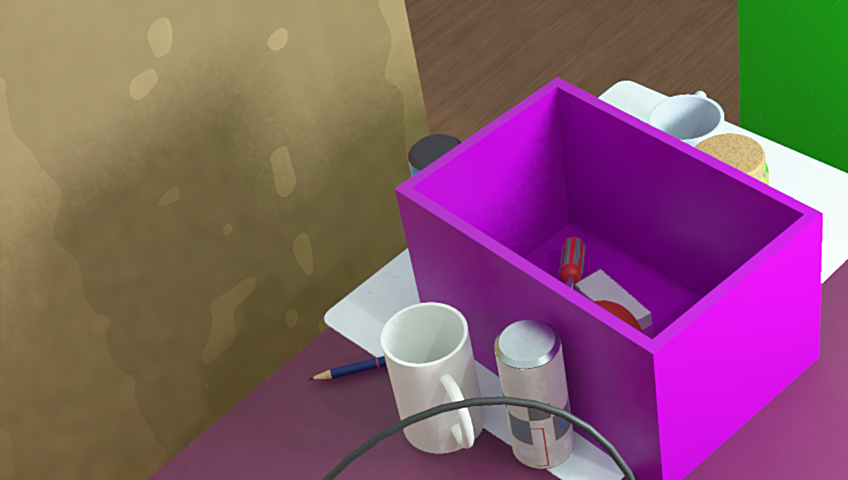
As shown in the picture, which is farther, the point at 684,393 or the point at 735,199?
the point at 735,199

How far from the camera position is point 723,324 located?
1.141m

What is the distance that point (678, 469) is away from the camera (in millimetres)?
1199

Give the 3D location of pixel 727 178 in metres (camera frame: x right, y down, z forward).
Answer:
(0.253, -0.051, 1.225)

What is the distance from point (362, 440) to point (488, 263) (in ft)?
0.679

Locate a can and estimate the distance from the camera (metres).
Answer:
(538,380), 1.163 metres

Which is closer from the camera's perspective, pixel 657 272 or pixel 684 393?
pixel 684 393

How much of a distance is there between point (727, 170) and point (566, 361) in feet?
0.687

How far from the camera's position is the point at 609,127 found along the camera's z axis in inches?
51.89

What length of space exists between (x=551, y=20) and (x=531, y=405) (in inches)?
88.87

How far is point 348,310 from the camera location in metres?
1.420

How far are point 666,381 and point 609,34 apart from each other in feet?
6.564

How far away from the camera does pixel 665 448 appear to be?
116.8 centimetres

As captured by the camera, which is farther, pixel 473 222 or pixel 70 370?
pixel 70 370

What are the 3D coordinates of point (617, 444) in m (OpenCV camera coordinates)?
(0.160, 0.169, 1.217)

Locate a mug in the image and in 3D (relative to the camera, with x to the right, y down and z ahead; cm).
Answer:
(436,379), at (1.0, 11.5, 120.8)

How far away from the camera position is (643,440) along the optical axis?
1.177m

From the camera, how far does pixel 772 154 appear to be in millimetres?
1490

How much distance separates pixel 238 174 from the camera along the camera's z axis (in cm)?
174.0
